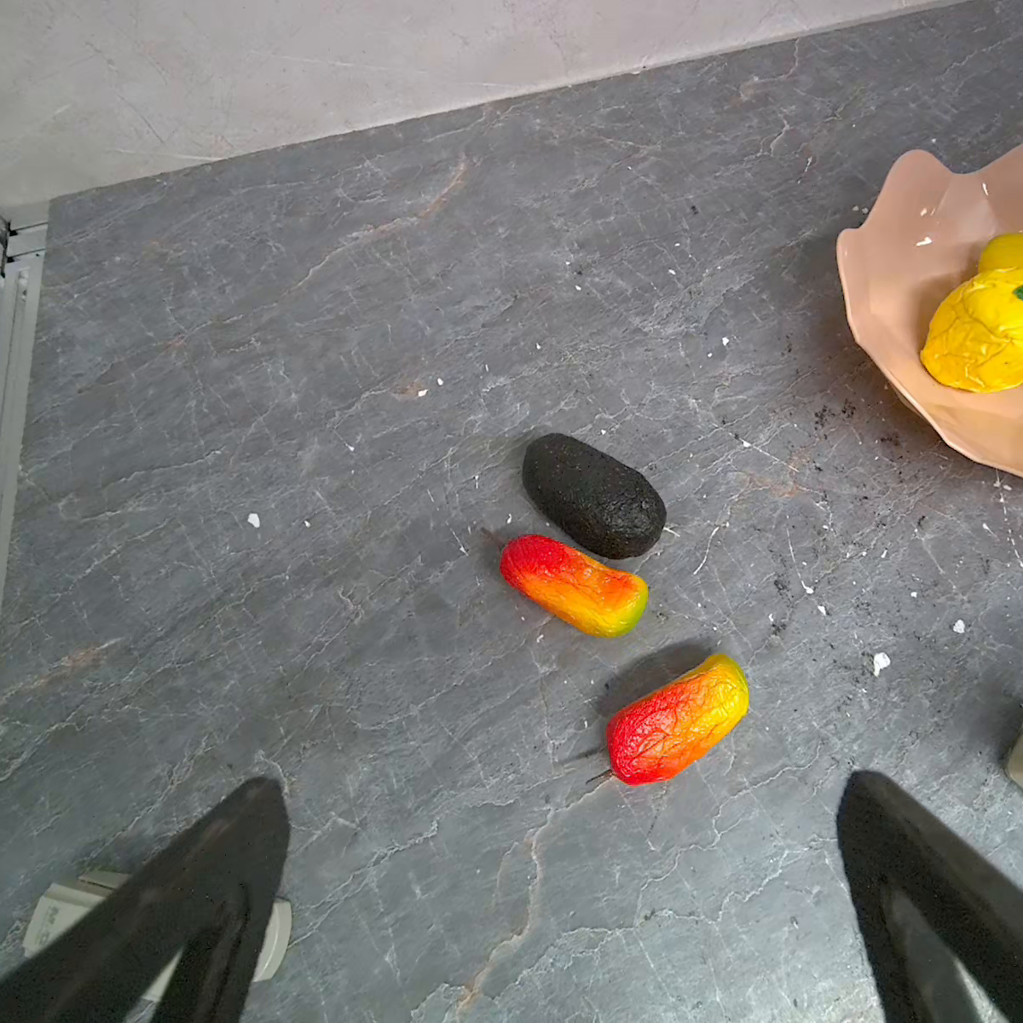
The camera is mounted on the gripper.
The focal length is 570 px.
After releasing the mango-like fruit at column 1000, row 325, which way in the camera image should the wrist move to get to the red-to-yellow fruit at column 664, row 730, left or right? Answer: left
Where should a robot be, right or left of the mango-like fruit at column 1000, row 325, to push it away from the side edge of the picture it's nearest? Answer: right
